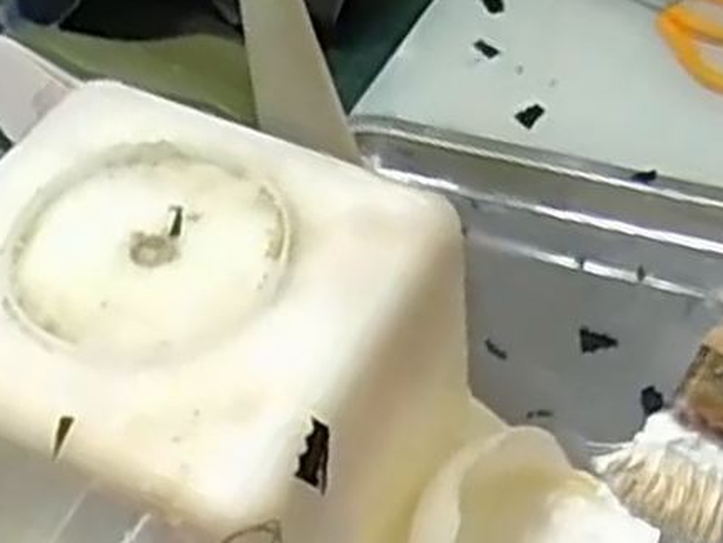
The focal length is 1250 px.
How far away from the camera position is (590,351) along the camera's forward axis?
55.0cm

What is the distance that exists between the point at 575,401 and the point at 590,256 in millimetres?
81

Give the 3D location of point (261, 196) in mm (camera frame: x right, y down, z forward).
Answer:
(-30, -24, 398)

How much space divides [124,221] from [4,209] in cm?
4.2

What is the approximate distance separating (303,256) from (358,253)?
0.017 meters

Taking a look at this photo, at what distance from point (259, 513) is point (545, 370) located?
9.28 inches

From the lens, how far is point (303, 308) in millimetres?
369

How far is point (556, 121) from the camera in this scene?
667 mm

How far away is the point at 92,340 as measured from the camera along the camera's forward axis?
0.367 metres

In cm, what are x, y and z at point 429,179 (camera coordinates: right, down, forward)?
(3.5, -4.7, 62.8)

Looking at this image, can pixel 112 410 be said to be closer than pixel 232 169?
Yes

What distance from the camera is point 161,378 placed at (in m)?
0.357

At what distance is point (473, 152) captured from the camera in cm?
62.6

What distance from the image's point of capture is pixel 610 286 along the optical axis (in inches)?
22.54

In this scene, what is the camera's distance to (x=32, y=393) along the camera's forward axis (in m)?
0.359

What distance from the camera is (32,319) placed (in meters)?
0.373

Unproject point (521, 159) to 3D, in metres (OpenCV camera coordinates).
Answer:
(0.081, -0.056, 0.619)

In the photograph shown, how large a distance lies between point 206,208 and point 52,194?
4.8 cm

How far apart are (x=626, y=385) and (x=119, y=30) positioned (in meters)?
0.386
